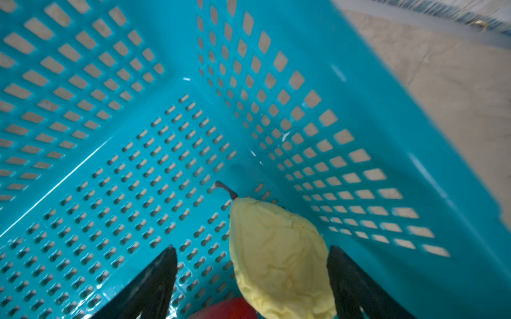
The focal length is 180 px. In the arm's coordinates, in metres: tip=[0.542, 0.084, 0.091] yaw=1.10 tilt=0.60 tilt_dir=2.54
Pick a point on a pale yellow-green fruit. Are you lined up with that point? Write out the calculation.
Pale yellow-green fruit: at (276, 262)
Where the gripper would land, going straight down: (248, 251)
Error right in the picture ≈ 0.015 m
Error up in the picture ≈ -0.006 m
Picture right, in the arm's axes = (cos(yaw), sin(yaw)) = (cos(1.10), sin(1.10)) = (0.454, 0.891)
Picture up, in the arm's axes = (-sin(yaw), cos(yaw)) = (-0.891, 0.454)
Move = error right · picture right + error up · picture up = 0.015 · (0.454, 0.891) + (-0.006) · (-0.891, 0.454) = (0.012, 0.011) m
Target = tip + move = (0.542, 0.084) + (0.012, 0.011) = (0.554, 0.095) m
Length of the move = √(0.012² + 0.011²) = 0.016 m
Lined up (within 0.02 m)? 0.016 < 0.02, so yes
